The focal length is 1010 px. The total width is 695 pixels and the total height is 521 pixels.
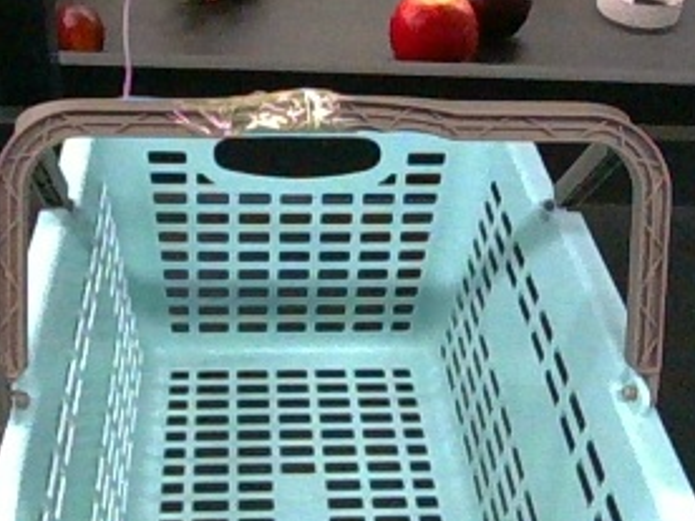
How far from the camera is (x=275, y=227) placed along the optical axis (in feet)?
2.31

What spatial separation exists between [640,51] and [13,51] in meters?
0.72

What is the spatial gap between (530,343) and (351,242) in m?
0.18

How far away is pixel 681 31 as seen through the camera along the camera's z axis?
1243mm

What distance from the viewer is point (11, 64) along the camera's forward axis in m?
0.87

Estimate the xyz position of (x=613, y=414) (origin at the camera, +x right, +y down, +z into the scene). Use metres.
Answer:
(0.120, 0.068, 0.468)

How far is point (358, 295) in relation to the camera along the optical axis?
742 millimetres

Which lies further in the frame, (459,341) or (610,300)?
(459,341)

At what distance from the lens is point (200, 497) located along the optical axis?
65.0cm

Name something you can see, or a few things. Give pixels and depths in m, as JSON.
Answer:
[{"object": "basket", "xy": [338, 434], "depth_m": 0.700}]

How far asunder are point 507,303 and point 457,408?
0.11 metres

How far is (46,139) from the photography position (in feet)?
1.38

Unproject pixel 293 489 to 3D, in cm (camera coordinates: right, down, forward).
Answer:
(-3.5, 14.5, 65.9)

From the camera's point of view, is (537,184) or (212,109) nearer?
(212,109)

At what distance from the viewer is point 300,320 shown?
75.0cm

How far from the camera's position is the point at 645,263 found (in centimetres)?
44.6

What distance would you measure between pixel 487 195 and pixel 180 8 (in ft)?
2.22
